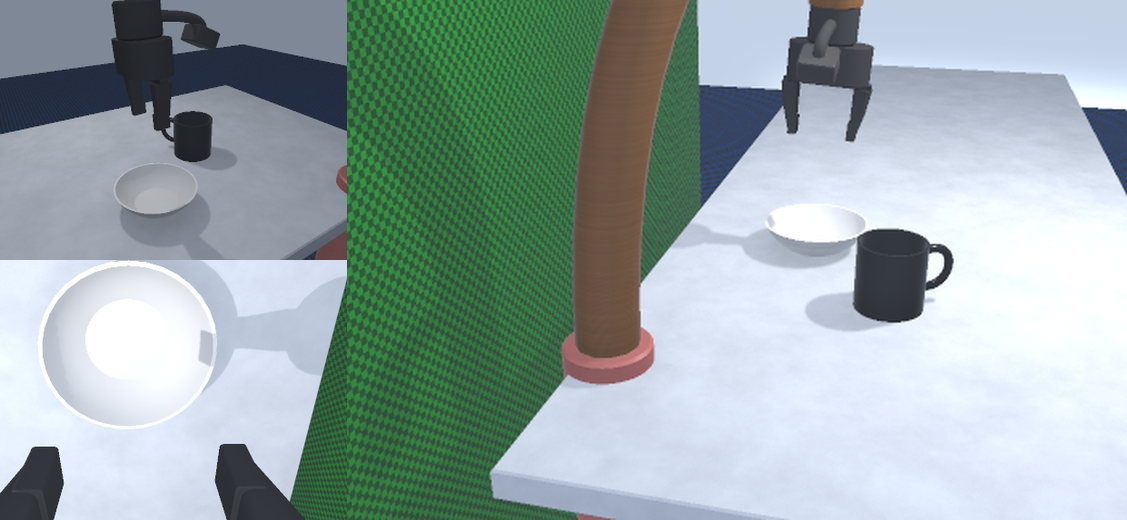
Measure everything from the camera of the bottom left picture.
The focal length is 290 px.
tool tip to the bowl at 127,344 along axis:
5.6 in
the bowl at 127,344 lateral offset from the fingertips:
left: 0.3 in
